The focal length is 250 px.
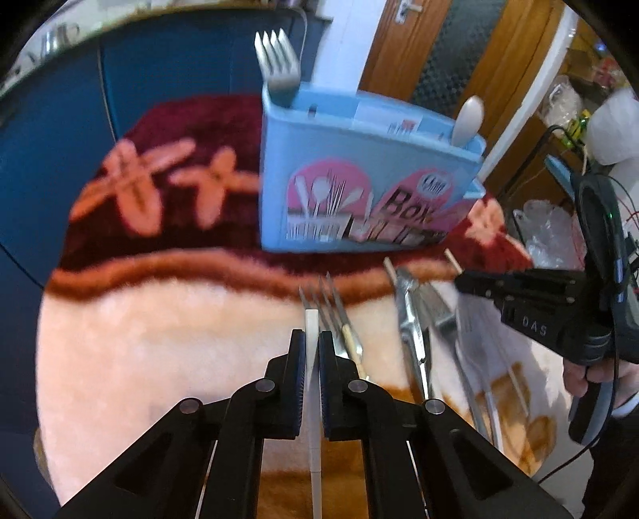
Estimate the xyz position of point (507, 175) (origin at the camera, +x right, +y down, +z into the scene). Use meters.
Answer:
(0.975, -0.492, 0.887)

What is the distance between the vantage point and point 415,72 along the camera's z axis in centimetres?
88.1

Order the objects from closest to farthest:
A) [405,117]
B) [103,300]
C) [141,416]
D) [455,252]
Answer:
1. [141,416]
2. [103,300]
3. [405,117]
4. [455,252]

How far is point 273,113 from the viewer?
0.099 meters

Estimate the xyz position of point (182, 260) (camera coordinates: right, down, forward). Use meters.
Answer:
(-0.096, -0.009, 0.162)

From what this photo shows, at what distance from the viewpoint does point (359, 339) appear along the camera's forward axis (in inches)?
6.32

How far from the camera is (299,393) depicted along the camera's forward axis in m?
0.080

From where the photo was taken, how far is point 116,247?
155 mm

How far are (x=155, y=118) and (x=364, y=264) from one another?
0.360 metres

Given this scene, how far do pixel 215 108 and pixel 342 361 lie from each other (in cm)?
37.5

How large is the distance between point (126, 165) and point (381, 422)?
0.316 meters

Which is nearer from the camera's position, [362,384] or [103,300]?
[362,384]

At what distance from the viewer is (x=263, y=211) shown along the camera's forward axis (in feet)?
0.529

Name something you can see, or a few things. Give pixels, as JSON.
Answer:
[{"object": "white chopstick", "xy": [314, 459]}]

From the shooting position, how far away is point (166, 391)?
118 mm

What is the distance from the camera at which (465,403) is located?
148 mm

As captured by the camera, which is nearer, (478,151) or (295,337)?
(295,337)

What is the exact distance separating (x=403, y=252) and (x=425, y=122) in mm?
118
